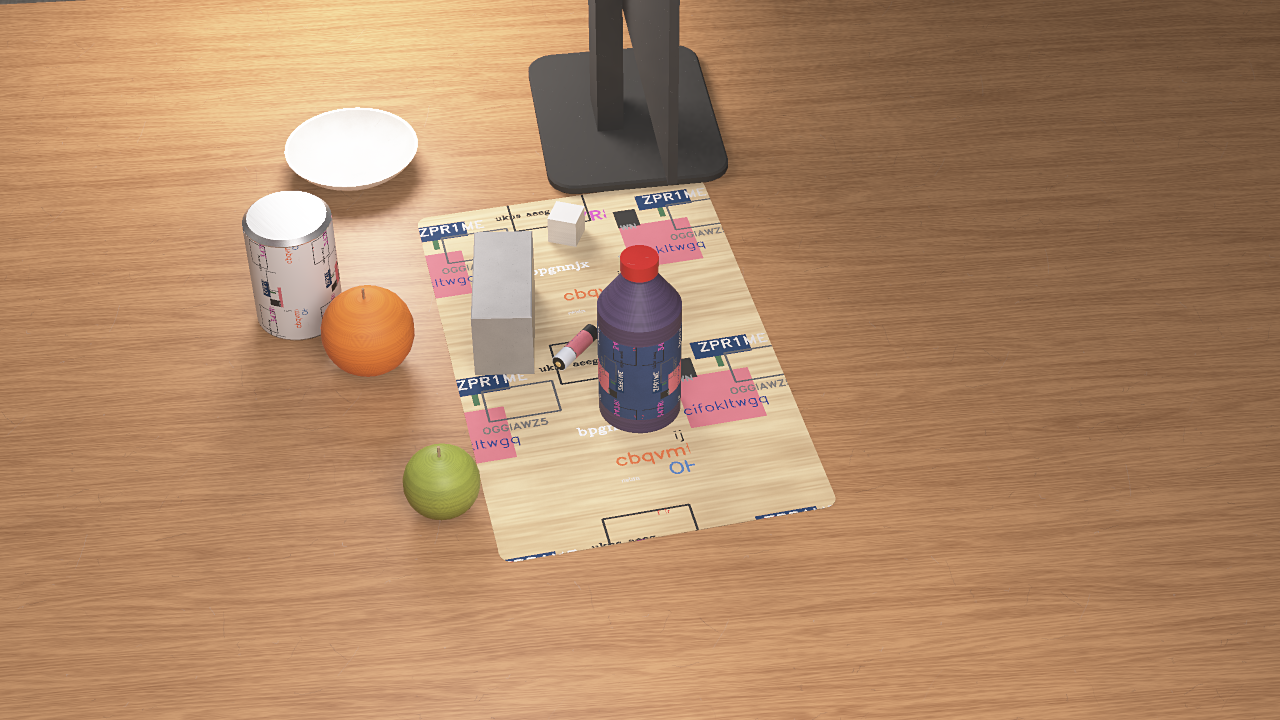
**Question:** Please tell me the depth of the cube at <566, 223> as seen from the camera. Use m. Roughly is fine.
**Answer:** 1.9 metres

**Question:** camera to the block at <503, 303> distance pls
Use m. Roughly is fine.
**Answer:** 1.7 metres

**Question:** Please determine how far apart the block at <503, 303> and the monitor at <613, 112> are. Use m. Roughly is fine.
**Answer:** 0.3 metres

